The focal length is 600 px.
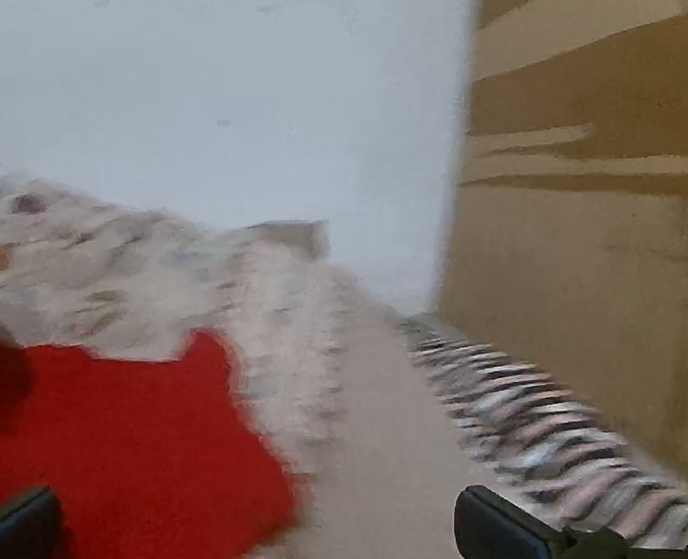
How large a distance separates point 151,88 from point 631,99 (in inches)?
44.06

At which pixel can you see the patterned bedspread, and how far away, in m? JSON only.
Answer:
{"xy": [129, 263], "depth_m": 0.651}

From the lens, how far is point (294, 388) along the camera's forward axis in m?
0.44

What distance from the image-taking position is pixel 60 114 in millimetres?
1410

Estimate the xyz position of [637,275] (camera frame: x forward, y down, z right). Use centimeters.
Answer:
(82.2, -1.5, 43.1)

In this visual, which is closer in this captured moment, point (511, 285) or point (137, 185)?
point (511, 285)

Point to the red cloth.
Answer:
(104, 459)

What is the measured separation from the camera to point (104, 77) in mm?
1420

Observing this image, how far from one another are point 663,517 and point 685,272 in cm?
46.6

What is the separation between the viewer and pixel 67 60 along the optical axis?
139.5 centimetres

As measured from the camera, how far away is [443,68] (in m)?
1.57

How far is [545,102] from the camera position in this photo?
1157mm

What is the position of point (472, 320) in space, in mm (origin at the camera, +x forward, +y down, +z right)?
(1372, 89, 295)

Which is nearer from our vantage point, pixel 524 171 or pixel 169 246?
pixel 169 246

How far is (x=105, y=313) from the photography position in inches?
20.96

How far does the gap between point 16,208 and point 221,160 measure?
86.6 centimetres

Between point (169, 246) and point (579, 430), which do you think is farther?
point (169, 246)

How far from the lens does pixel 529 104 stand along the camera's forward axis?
1.22 metres

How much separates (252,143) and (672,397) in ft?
3.78
